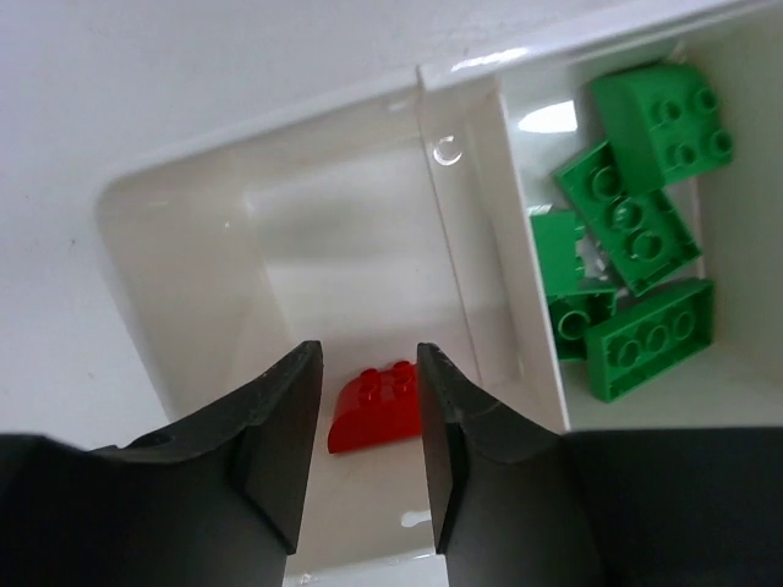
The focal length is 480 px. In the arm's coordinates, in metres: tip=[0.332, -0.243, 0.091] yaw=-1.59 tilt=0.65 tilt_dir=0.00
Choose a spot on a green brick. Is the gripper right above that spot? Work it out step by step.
Green brick: at (651, 336)
Where the gripper would land: (384, 296)
Offset right in the picture ~ 0.112 m
Offset up in the picture ~ -0.012 m
Picture right, in the arm's axes = (cos(yaw), sin(yaw)) = (cos(-1.59), sin(-1.59)) = (-0.019, -1.000)
Picture up, in the arm's axes = (-sin(yaw), cos(yaw)) = (1.000, -0.019)
Move = offset right * picture right + offset up * picture up = 0.112 * (-0.019, -1.000) + (-0.012) * (1.000, -0.019) = (-0.014, -0.112) m
New position = tip + move = (0.332, -0.243) + (-0.014, -0.112) = (0.318, -0.355) m
Length of the move = sqrt((-0.014)**2 + (-0.112)**2) = 0.113 m
Lined up (within 0.02 m)? 0.113 >= 0.02, so no
